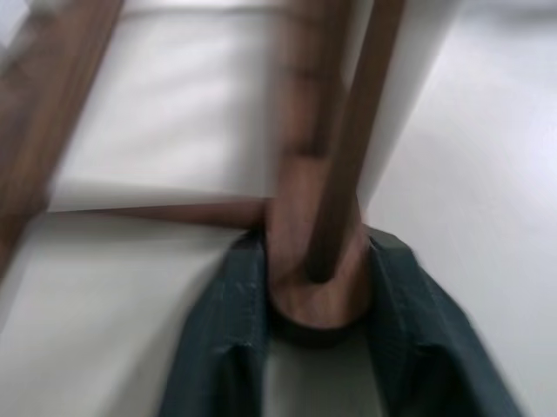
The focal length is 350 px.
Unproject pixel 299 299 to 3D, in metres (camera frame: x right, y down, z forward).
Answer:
(0.005, 0.020, 0.077)

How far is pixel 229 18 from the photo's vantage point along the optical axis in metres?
0.170

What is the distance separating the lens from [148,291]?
0.090m

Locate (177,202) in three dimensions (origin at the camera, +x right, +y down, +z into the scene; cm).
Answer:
(-3.0, -0.2, 10.1)

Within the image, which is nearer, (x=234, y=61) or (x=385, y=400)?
(x=385, y=400)

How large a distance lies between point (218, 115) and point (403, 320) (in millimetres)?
96

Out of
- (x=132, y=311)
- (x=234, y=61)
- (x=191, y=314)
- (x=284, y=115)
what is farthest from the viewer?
(x=234, y=61)

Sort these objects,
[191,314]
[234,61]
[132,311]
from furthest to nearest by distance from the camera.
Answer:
[234,61] > [132,311] > [191,314]

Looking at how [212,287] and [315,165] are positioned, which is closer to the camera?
[212,287]

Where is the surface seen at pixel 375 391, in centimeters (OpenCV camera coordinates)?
(2.1, 4.0, 7.5)

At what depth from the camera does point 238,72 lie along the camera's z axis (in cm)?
13.9

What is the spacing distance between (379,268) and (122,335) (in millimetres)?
64

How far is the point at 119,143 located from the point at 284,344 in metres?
0.088

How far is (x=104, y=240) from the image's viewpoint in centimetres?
9.8

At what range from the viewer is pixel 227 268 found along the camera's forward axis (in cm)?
6.9

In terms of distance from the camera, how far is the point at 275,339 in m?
0.080

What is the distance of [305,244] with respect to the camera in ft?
0.266

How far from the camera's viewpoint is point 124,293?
0.090m

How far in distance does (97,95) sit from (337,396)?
0.433ft

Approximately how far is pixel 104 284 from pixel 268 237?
47 mm

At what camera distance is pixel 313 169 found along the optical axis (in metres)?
0.096
